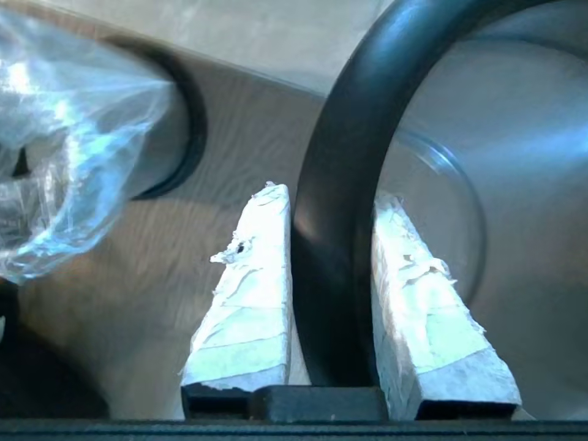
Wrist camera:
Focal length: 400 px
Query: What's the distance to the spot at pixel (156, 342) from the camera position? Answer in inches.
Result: 27.1
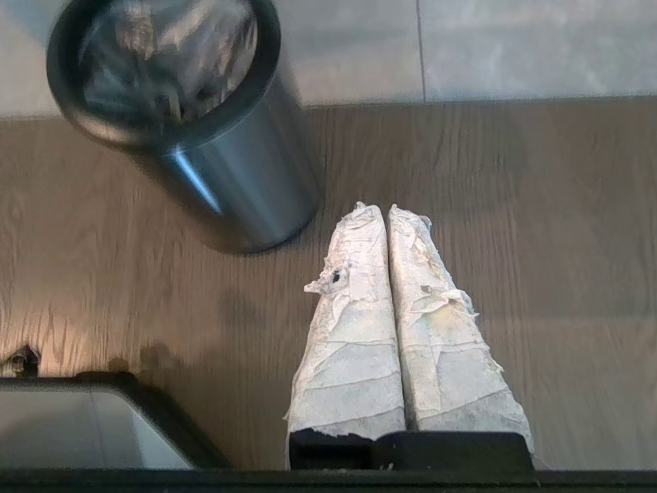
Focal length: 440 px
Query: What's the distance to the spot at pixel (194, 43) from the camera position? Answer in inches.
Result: 17.0
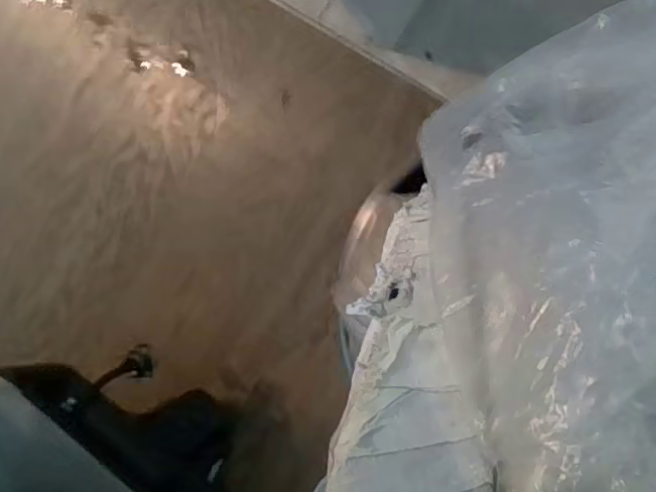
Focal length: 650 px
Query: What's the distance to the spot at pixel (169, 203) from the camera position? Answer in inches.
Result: 33.7
